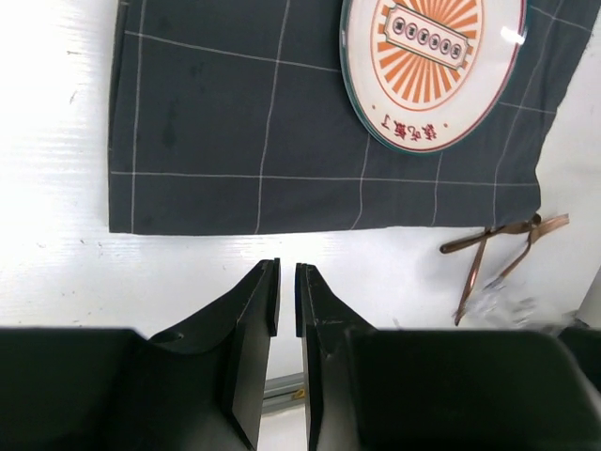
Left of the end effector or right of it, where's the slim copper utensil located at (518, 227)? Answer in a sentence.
To line up with the slim copper utensil located at (518, 227), the gripper must shift right.
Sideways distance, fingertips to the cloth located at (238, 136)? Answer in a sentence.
The lateral move that lines the hand up with the cloth located at (238, 136) is 42 mm left.
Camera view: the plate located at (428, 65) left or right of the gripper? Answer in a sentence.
Relative to my fingers, the plate located at (428, 65) is on my right.
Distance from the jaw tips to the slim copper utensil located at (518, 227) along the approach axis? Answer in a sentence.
To be level with the slim copper utensil located at (518, 227), the gripper must still advance 230 mm.
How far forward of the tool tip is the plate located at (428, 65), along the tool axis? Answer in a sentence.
Looking down the gripper's axis, the fingertips are behind the plate located at (428, 65) by 240 mm.
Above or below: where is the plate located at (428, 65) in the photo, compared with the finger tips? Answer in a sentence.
The plate located at (428, 65) appears above the finger tips in the photo.
